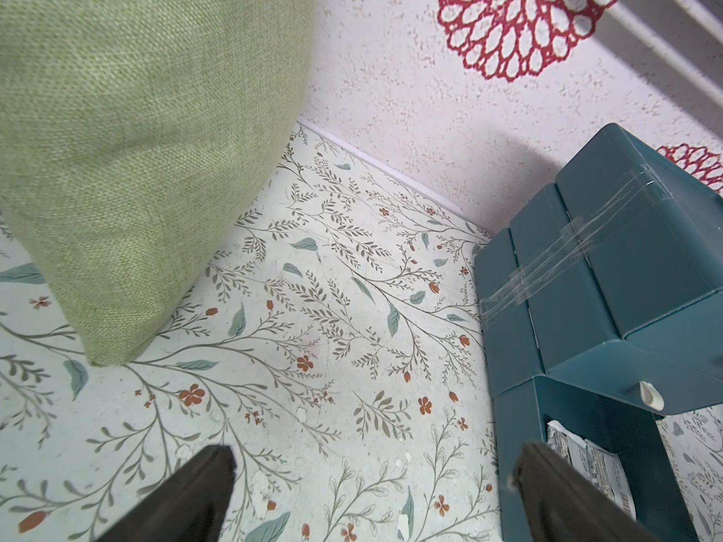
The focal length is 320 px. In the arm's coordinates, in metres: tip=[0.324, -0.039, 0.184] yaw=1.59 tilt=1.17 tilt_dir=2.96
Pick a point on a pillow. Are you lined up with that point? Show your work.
Pillow: pixel (127, 109)
Where the gripper would land if lowered straight down: (276, 509)
Gap right in the picture: about -0.121 m
Gap up in the picture: about 0.128 m
Picture right, in the arm's axes = (cos(yaw), sin(yaw)) = (cos(1.59), sin(1.59)) = (-0.019, 1.000)
Picture up, in the arm's axes = (-sin(yaw), cos(yaw)) = (-1.000, -0.019)
Move = gap right * picture right + gap up * picture up = -0.121 * (-0.019, 1.000) + 0.128 * (-1.000, -0.019) = (-0.126, -0.123) m
New position = tip + move = (0.324, -0.039) + (-0.126, -0.123) = (0.198, -0.162) m
Length of the move = sqrt((-0.126)^2 + (-0.123)^2) = 0.176 m
Lined up (within 0.02 m)? 0.176 >= 0.02, so no
